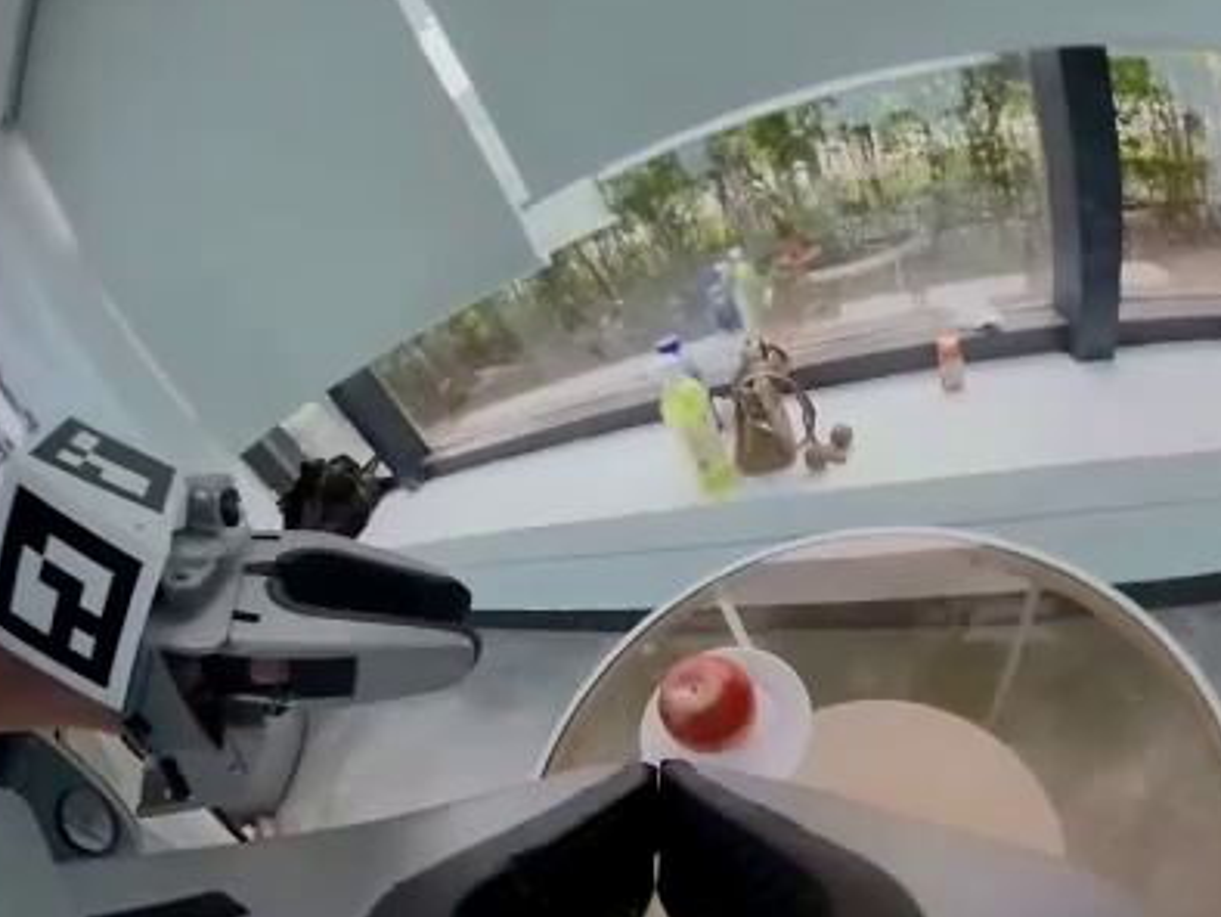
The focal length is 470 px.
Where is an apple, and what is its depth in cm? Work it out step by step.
Location: (705, 701)
Edge pixels: (664, 725), (750, 682)
Apparent size = √((750 - 664)² + (725 - 682)²) = 96 px
Real size ≈ 8.0 cm
Distance from the camera = focal length · real size / apparent size = 470 · 8.0 / 96 = 39.2 cm
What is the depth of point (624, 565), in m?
0.988
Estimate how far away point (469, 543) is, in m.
1.086
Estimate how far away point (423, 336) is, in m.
1.199
